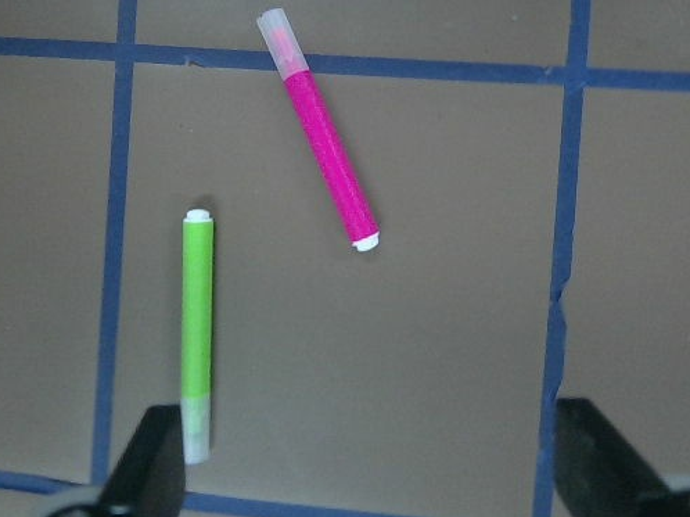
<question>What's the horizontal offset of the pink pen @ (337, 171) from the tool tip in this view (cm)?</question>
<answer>left by 0.2</answer>
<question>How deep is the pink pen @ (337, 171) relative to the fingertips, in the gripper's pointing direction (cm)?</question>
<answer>18.1</answer>
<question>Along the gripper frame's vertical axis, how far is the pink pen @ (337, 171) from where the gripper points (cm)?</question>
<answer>up by 4.7</answer>
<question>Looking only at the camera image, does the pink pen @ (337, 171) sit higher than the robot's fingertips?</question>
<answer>yes</answer>
